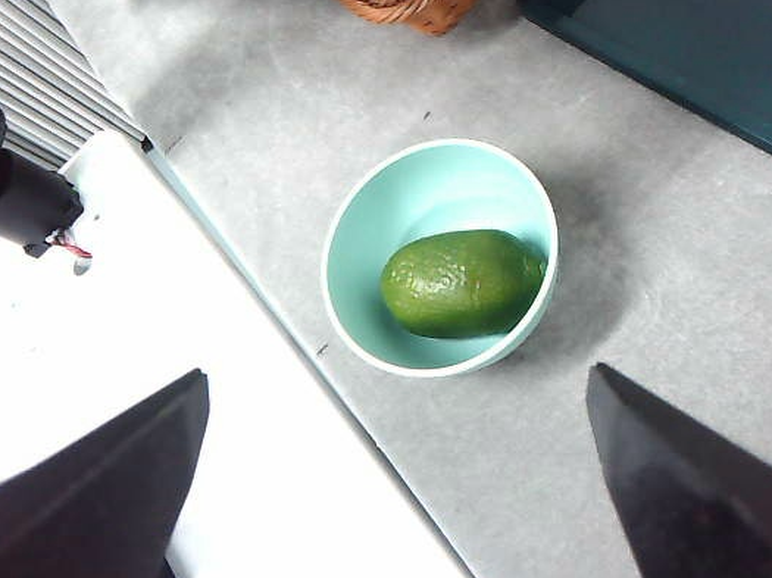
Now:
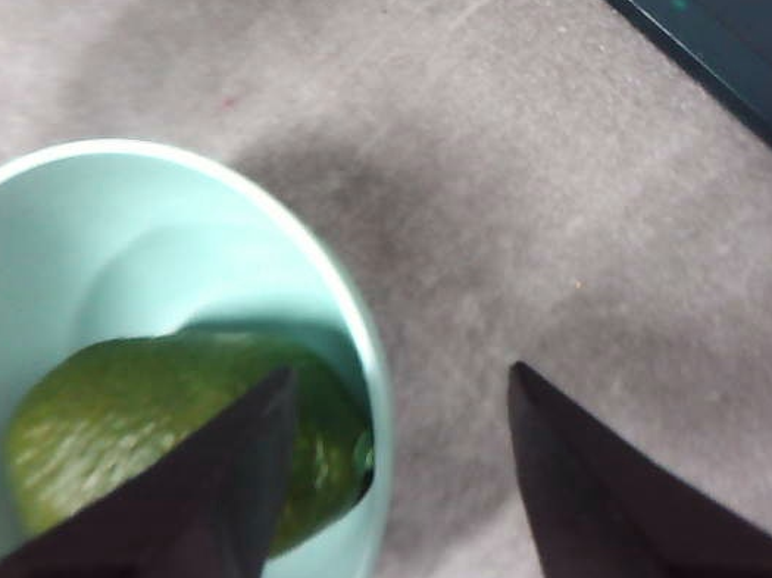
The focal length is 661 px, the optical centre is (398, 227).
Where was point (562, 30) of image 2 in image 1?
[627, 102]
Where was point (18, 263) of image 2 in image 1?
[380, 213]
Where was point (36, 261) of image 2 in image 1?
[387, 213]
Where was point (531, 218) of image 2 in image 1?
[621, 184]
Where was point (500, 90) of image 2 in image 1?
[599, 131]
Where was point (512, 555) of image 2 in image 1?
[628, 345]
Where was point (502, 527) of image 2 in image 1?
[621, 332]
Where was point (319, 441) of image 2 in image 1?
[524, 257]
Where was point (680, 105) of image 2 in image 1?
[689, 124]
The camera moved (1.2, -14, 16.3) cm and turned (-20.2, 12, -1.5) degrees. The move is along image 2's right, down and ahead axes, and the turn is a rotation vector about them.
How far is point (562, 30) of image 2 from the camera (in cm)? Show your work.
Match in image 1: (627, 102)
Lens distortion: small
Corrected for the turn = (627, 102) rotated by (20.2, -12, 1.5) degrees = (506, -149)
Shift in y = -149 − 30 = -179 px
Pixels from centre = -149 − 227 = -376 px
Depth = (focal length × move down − pixels from centre × move ahead) / shift = (661 × (-14) − (-376) × 16.3) / (-179) = (-9254 − (-6128.8)) / (-179) = -3125.2 / (-179) = 17.5 cm
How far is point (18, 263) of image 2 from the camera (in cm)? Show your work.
Match in image 1: (380, 213)
Lens distortion: small
Corrected for the turn = (380, 213) rotated by (20.2, -12, 1.5) degrees = (234, -40)
Shift in y = -40 − 263 = -303 px
Pixels from centre = -40 − 227 = -267 px
Depth = (focal length × move down − pixels from centre × move ahead) / shift = (661 × (-14) − (-267) × 16.3) / (-303) = (-9254 − (-4352.1)) / (-303) = -4901.9 / (-303) = 16.2 cm
